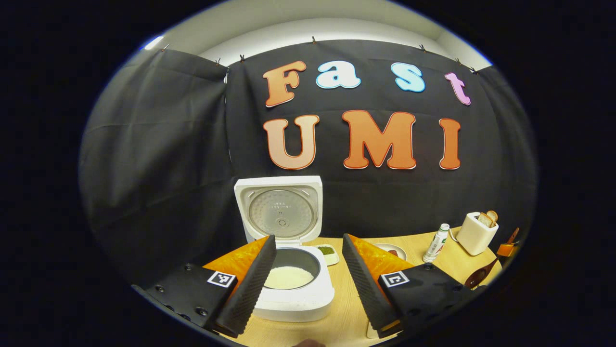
### From the camera, how far is the surface at (232, 282) (m)?
0.059

### From the camera, how far is the surface at (330, 193) (m)?
0.788

### From the camera, how far is the surface at (279, 246) (m)?
0.462

